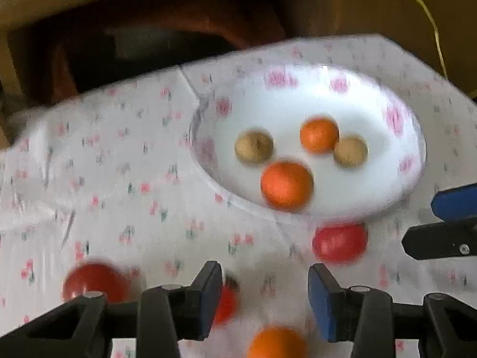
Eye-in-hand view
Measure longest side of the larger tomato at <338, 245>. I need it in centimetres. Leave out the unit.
3.5
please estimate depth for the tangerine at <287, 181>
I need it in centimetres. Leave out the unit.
22.8
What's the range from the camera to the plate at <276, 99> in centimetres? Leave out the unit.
32.1
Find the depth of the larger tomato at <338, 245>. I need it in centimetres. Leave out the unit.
21.4
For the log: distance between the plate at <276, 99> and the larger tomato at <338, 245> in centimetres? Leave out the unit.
16.1
